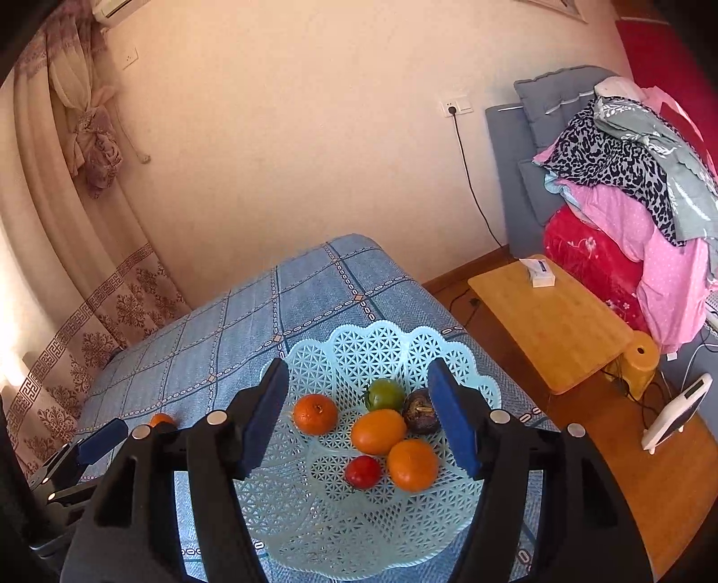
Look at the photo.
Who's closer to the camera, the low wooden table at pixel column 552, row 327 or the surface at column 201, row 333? The surface at column 201, row 333
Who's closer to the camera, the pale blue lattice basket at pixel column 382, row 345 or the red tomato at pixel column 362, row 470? The red tomato
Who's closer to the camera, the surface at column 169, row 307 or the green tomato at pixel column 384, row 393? The green tomato at pixel column 384, row 393
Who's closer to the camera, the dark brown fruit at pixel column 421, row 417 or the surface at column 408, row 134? The dark brown fruit at pixel column 421, row 417
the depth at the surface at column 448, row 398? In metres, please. 0.093 m
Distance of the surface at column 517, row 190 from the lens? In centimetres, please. 115.1 cm
